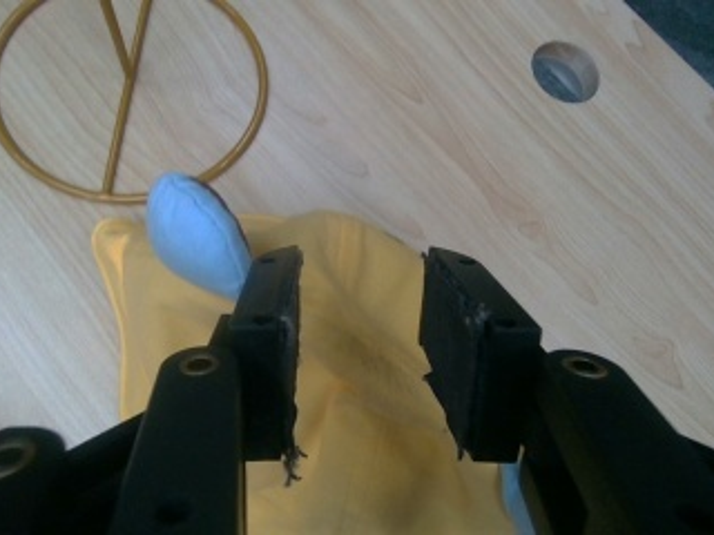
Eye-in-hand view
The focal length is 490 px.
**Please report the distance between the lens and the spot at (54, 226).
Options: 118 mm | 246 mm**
246 mm

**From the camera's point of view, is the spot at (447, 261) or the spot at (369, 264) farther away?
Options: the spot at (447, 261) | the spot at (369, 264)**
the spot at (369, 264)

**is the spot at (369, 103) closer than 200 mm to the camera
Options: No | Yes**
No

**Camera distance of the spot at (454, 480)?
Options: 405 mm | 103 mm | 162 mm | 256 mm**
256 mm

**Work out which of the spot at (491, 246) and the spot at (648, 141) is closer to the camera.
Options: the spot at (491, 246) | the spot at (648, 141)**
the spot at (491, 246)

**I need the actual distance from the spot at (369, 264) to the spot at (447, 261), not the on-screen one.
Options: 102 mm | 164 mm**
164 mm

